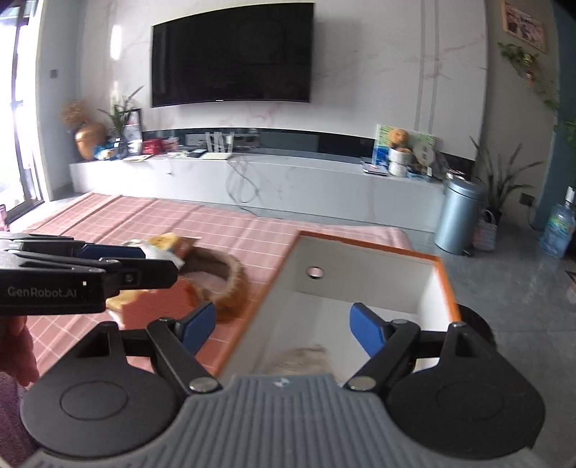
Based on this photo, what's the distance between the spot at pixel column 460, row 246 and the spot at pixel column 488, row 340 in metres? Roughly is fine.
About 0.9m, straight-line.
Could you check which is nearer to the camera, the spot at pixel column 115, row 82 or the spot at pixel column 460, row 246?
The spot at pixel column 460, row 246.
Tell which is farther away: the spot at pixel column 181, row 156 or the spot at pixel column 488, row 340.
That would be the spot at pixel column 181, row 156.
How far are the spot at pixel column 206, row 43 and the spot at pixel column 115, row 82 from each other in metres? Roughly is fine.
About 1.0m apart.
